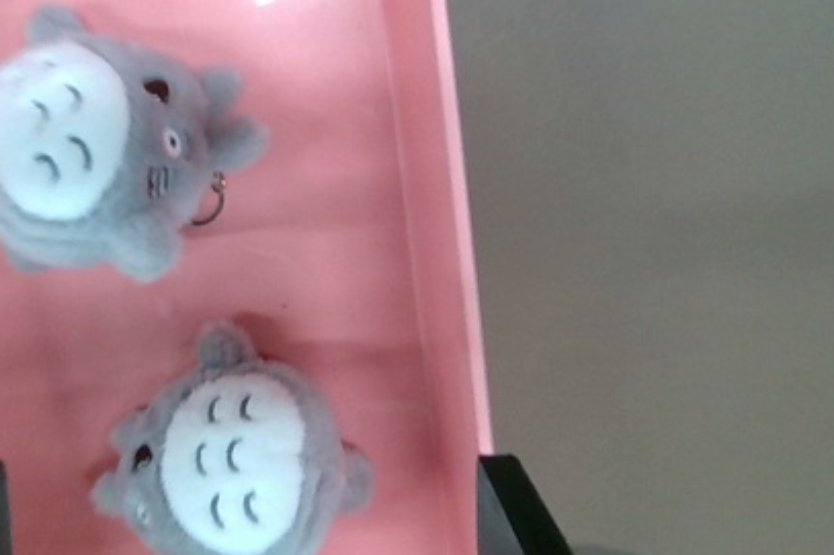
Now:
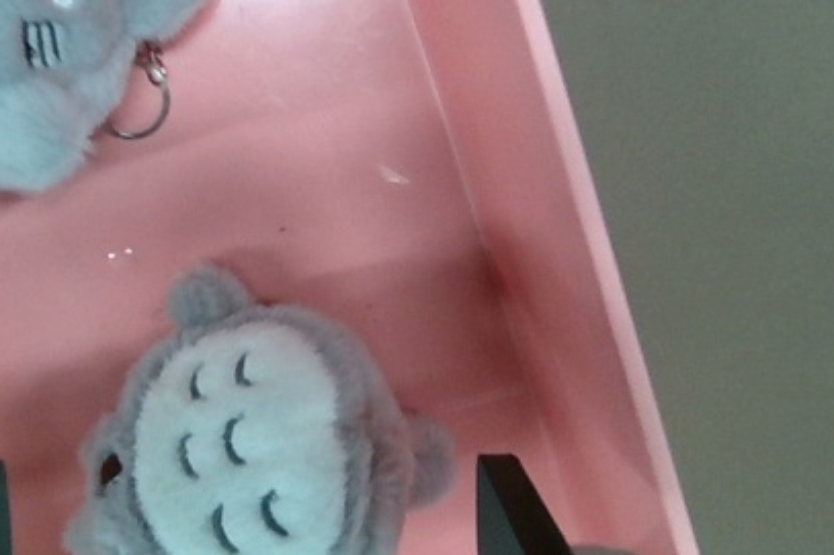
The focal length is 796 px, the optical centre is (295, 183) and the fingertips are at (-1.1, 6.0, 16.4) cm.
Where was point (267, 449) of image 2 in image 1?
[254, 464]
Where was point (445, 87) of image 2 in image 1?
[415, 233]
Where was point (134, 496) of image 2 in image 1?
[159, 478]
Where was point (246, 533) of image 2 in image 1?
[231, 516]
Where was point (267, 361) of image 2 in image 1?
[262, 404]
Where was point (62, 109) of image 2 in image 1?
[169, 233]
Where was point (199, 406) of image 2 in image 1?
[213, 427]
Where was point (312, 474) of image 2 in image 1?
[280, 485]
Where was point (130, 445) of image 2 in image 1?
[161, 443]
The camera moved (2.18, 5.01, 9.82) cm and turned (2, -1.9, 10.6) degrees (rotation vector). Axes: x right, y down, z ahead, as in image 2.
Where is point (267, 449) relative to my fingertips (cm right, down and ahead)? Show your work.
Same point in image 1: (254, 464)
Lens distortion: small
With the camera's turn undone = (254, 464) rotated by (-2, 1.9, -10.6) degrees = (336, 496)
Shift in x = 336 - 267 = 69 px
Pixels from centre = 336 - 295 = 41 px
Depth = (focal length * move right - pixels from centre * move ahead) / shift = (796 * 2.18 - 41 * 9.82) / 69 = (1735.28 - 402.62) / 69 = 1332.66 / 69 = 19.3 cm
Right of the camera = (x - centre x) * depth / focal length = (267 - 295) * 19.3 / 796 = -0.7 cm
Down from the camera = (y - centre y) * depth / focal length = (449 - 183) * 19.3 / 796 = 6.4 cm
From the fingertips = (right, down, depth) - fingertips = (-0.7, 6.4, 19.3) - (-1.1, 6.0, 16.4) = (0.4, 0.4, 2.9) cm
Between the fingers? no
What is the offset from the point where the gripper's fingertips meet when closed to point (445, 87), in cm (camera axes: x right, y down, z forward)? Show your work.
Same point in image 1: (415, 233)
Lens distortion: small
With the camera's turn undone = (415, 233) rotated by (-2, 1.9, -10.6) degrees = (452, 236)
Shift in y = 236 - 87 = 149 px
Pixels from centre = 236 - 183 = 53 px
Depth = (focal length * move down - pixels from centre * move ahead) / shift = (796 * 5.01 - 53 * 9.82) / 149 = (3987.96 - 520.46) / 149 = 3467.5 / 149 = 23.3 cm
Right of the camera = (x - centre x) * depth / focal length = (445 - 295) * 23.3 / 796 = 4.4 cm
Down from the camera = (y - centre y) * depth / focal length = (87 - 183) * 23.3 / 796 = -2.8 cm
From the fingertips = (right, down, depth) - fingertips = (4.4, -2.8, 23.3) - (-1.1, 6.0, 16.4) = (5.5, -8.8, 6.9) cm
Between the fingers? no
